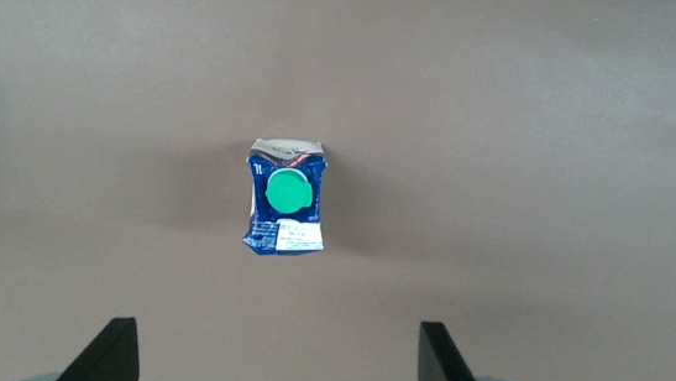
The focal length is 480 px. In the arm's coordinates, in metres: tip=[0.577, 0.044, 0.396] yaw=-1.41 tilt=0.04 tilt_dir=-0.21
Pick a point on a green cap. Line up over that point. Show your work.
Green cap: at (288, 193)
Where the gripper would land: (293, 218)
Offset right in the picture ~ -0.003 m
Offset up in the picture ~ 0.020 m
Picture right, in the arm's axes = (cos(yaw), sin(yaw)) = (cos(-1.41), sin(-1.41)) = (0.160, -0.987)
Picture up, in the arm's axes = (-sin(yaw), cos(yaw)) = (0.987, 0.160)
Move = offset right * picture right + offset up * picture up = -0.003 * (0.160, -0.987) + 0.020 * (0.987, 0.160) = (0.019, 0.006) m
New position = tip + move = (0.577, 0.044) + (0.019, 0.006) = (0.596, 0.050) m
Distance to move = sqrt(0.019**2 + 0.006**2) = 0.01992 m
Lined up before moving (within 0.02 m)? 0.01992 < 0.02, so yes
